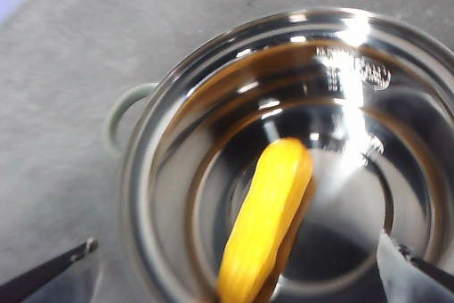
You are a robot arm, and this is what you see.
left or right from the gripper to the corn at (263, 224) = Right.
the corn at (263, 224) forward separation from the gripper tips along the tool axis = 6 inches.
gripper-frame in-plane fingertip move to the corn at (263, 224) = 1 inch to the right, 3 inches down.
